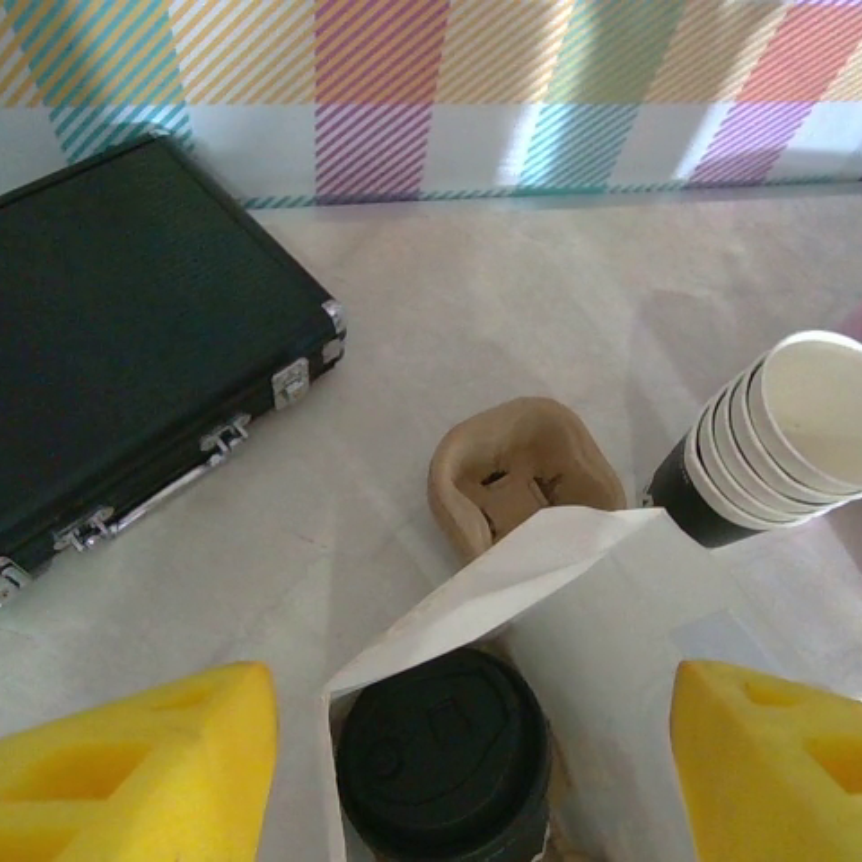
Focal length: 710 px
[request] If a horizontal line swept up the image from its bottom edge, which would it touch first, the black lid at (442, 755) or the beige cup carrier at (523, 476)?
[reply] the black lid
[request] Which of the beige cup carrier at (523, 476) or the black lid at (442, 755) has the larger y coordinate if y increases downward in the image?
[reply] the black lid
